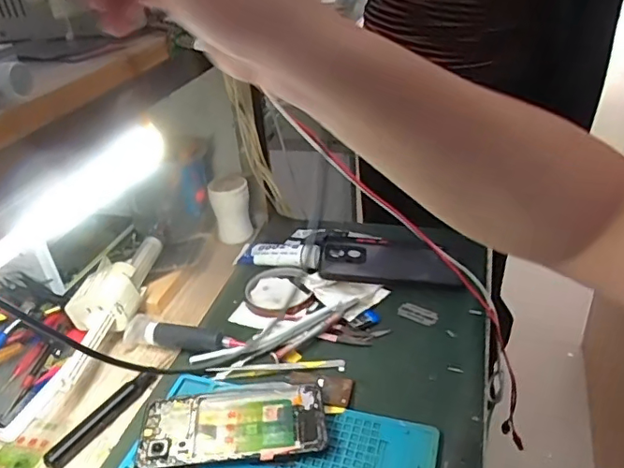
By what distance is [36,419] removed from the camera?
0.48 metres

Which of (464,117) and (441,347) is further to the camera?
(441,347)

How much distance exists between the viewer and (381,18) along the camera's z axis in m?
0.92

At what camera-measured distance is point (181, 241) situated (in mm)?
703

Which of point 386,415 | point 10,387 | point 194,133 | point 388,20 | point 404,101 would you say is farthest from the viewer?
point 388,20

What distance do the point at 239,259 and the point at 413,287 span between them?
0.22 meters

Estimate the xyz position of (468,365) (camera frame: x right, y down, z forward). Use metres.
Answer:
(0.146, 0.124, 0.502)

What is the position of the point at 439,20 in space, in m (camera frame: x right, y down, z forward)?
(0.196, -0.332, 0.838)

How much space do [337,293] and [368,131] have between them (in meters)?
0.33

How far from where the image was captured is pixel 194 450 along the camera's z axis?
427 millimetres

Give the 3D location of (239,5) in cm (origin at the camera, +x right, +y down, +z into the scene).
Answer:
(-3.0, -9.3, 21.4)

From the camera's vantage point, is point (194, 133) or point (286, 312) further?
point (194, 133)

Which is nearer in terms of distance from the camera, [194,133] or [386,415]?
[386,415]

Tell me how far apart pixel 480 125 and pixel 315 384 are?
11.86 inches

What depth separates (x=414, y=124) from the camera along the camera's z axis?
27.2 cm

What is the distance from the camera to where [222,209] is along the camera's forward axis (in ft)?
2.27

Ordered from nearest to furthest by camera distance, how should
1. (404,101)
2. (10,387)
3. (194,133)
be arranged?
(404,101)
(10,387)
(194,133)

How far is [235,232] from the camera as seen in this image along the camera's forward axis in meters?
0.72

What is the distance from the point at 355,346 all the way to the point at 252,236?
26.8 cm

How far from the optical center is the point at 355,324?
1.846 ft

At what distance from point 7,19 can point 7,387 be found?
0.37 m

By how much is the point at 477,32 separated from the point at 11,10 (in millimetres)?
630

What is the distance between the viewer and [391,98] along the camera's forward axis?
26.0cm
